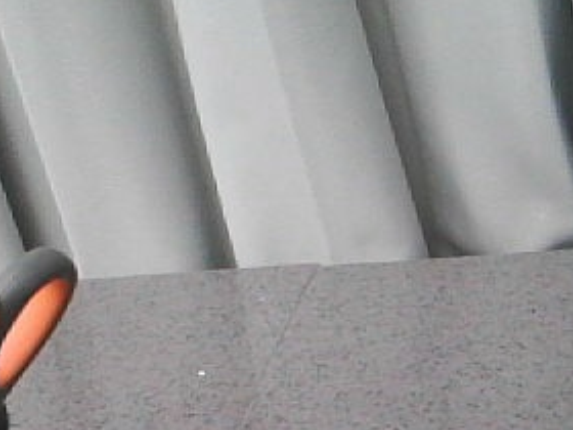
Find the real distance, not the image one, between the point at (477, 353) and the point at (369, 80).
A. 37.1 centimeters
B. 19.9 centimeters
Answer: B
How far back from the lens is the point at (369, 80)?
A. 62.6 centimeters
B. 209.3 centimeters
C. 34.2 centimeters
D. 114.4 centimeters
Answer: A
I need to know if the point at (494, 74) is closer than 30 centimeters to the camera.
A. No
B. Yes
Answer: A
depth of the point at (565, 74)
A. 61.9 centimeters
B. 102.8 centimeters
Answer: A
Estimate the camera's range to the point at (508, 5).
A. 179.4 centimeters
B. 60.7 centimeters
C. 35.3 centimeters
D. 104.3 centimeters
Answer: B
